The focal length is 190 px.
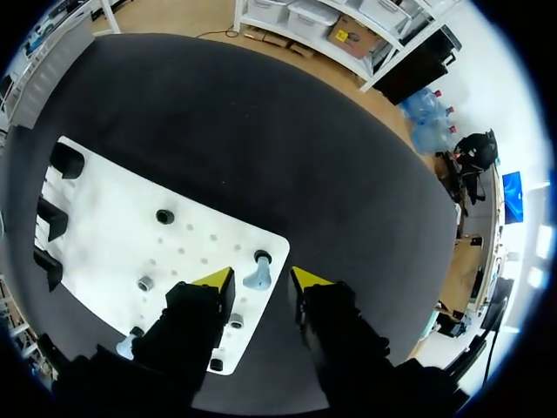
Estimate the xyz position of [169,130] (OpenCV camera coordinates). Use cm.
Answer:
(-8.7, -6.5, 13.8)

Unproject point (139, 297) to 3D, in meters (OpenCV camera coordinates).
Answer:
(-0.111, 0.081, 0.115)

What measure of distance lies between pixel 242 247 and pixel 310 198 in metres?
0.070

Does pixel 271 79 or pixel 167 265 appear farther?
pixel 271 79

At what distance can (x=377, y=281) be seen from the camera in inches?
6.46

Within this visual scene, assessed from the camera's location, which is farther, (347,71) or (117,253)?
(347,71)

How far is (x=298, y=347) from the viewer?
0.466 feet

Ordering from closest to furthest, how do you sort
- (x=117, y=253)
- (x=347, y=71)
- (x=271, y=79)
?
(x=117, y=253) → (x=271, y=79) → (x=347, y=71)

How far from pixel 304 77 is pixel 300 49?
1.348 m

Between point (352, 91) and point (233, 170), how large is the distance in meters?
1.435

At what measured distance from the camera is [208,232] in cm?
13.3

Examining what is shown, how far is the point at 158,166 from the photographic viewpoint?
13.4cm

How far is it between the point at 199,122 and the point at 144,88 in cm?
8.8

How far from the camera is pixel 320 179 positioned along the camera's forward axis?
15.9 centimetres

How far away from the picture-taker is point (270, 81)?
160 mm

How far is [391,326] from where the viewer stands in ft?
0.549

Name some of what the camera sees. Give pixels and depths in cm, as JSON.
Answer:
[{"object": "light blue earbud", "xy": [257, 273], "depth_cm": 10.8}]

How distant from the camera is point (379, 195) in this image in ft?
0.563
